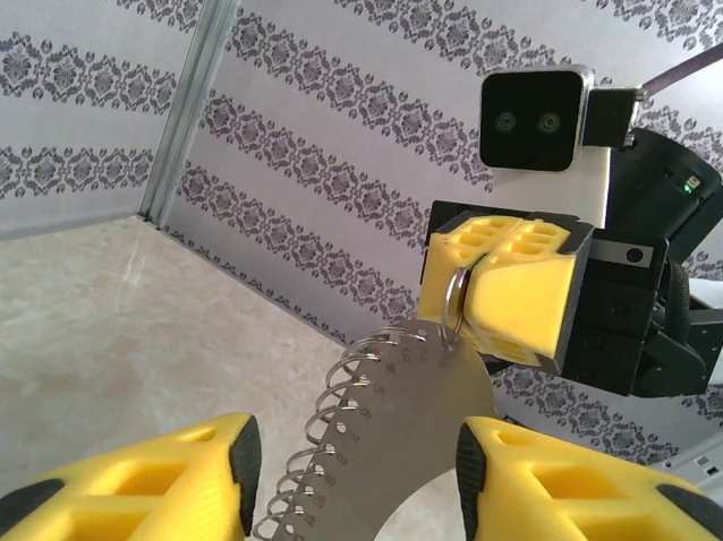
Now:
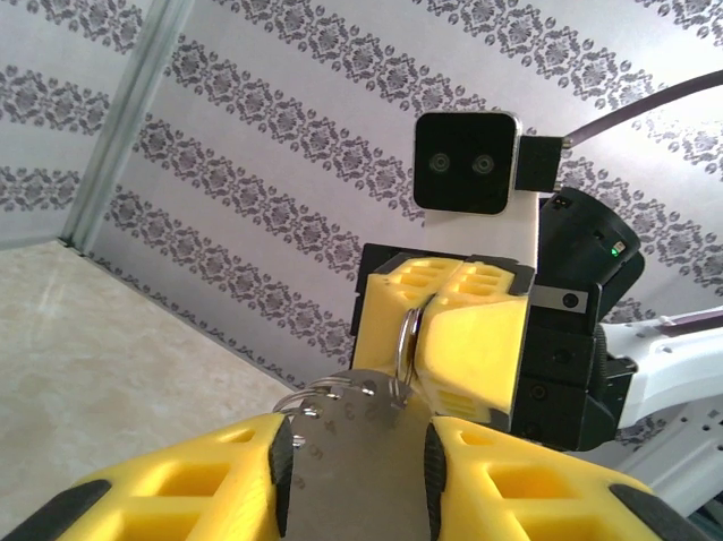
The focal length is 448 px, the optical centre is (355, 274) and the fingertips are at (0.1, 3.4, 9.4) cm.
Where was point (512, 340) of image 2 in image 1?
[558, 295]
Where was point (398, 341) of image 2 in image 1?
[446, 297]
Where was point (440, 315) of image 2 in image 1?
[487, 273]
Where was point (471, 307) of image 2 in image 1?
[518, 265]
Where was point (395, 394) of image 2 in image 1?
[444, 340]
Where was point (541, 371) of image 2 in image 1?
[598, 322]
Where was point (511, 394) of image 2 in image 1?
[556, 343]
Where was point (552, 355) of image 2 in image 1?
[611, 308]
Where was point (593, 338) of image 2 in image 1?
[655, 292]
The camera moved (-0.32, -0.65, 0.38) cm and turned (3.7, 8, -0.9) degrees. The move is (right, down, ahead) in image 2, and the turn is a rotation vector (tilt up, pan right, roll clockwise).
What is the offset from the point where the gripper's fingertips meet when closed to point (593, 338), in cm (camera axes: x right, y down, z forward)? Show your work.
Match in image 1: (655, 292)
Lens distortion: too large to triangulate
Estimated depth ≈ 17.3 cm
Right of the camera = (x - centre x) * depth / focal length = (593 - 355) * 17.3 / 448 = 9.2 cm
Down from the camera = (y - centre y) * depth / focal length = (338 - 274) * 17.3 / 448 = 2.5 cm
Offset = (right, down, depth) - fingertips = (9.2, 2.5, 17.3) - (0.1, 3.4, 9.4) = (9.1, -0.9, 7.9) cm
Between the fingers? no
